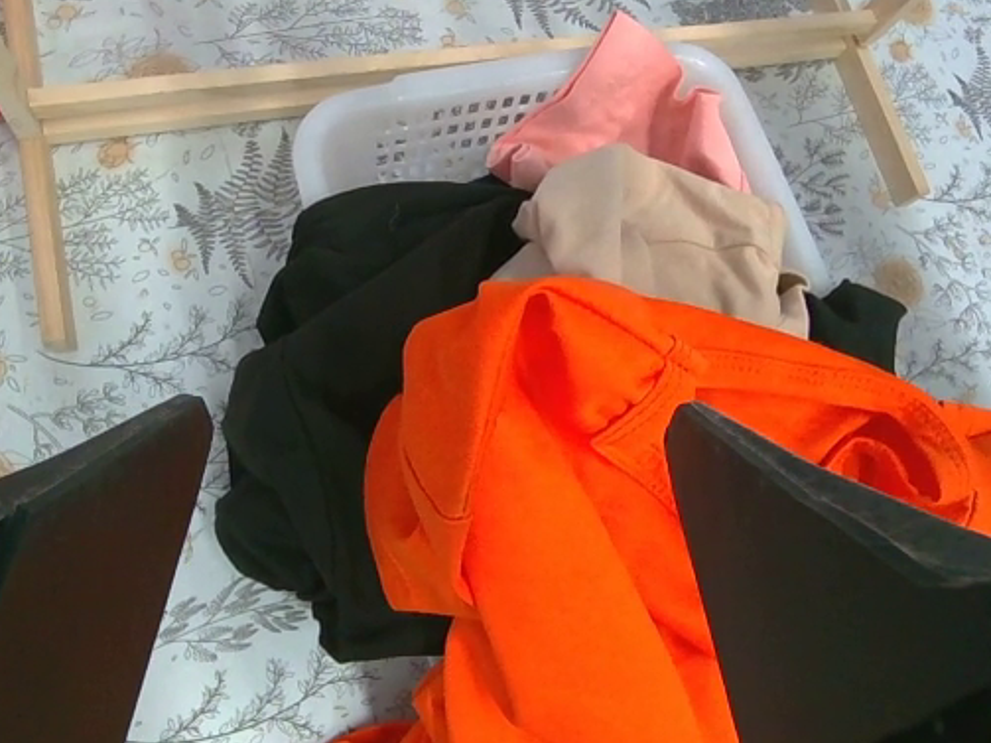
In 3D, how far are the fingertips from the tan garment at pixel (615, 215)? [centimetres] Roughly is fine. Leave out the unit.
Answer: 19
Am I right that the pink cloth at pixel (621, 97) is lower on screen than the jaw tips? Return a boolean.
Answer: false
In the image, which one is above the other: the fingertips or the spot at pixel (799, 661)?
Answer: the fingertips
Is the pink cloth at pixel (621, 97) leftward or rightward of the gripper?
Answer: right
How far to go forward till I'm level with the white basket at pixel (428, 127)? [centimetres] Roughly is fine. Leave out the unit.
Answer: 27
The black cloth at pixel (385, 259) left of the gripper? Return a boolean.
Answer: true
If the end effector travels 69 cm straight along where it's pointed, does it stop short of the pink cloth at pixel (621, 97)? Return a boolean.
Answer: false
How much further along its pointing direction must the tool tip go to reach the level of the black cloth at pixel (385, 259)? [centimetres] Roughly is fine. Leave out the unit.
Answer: 16
